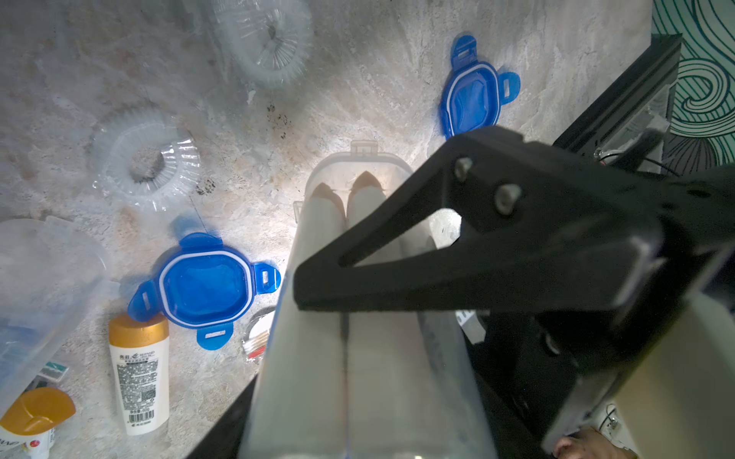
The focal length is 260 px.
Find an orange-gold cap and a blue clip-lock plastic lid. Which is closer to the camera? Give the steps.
Orange-gold cap: at (131, 333), depth ≈ 22.2 cm
Blue clip-lock plastic lid: at (203, 290), depth ≈ 25.2 cm
Depths: 22.2 < 25.2
Closer: orange-gold cap
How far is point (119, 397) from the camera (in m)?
0.245
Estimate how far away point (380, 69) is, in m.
0.252
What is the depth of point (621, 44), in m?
0.378
